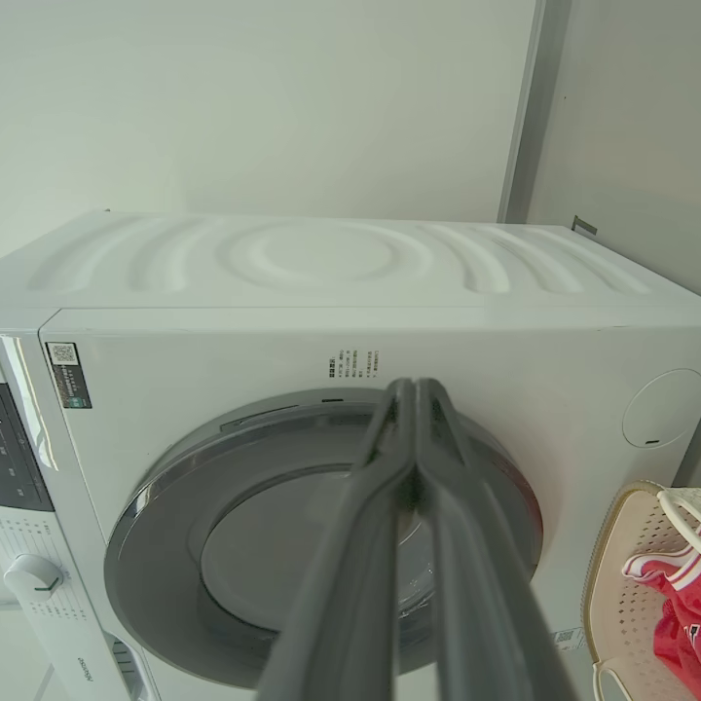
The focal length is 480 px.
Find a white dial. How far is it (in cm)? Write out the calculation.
Position in the image: (32, 575)
Edge pixels: (13, 563), (52, 593)
Size in the image = sqrt((52 - 13)^2 + (593 - 563)^2) = 49 px
True size ≈ 5.1 cm
Distance = focal length * true size / size in the image = 480 * 5.1 / 49 = 50.0 cm
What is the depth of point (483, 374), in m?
0.464
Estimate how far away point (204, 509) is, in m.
0.475
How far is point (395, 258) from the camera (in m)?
0.609
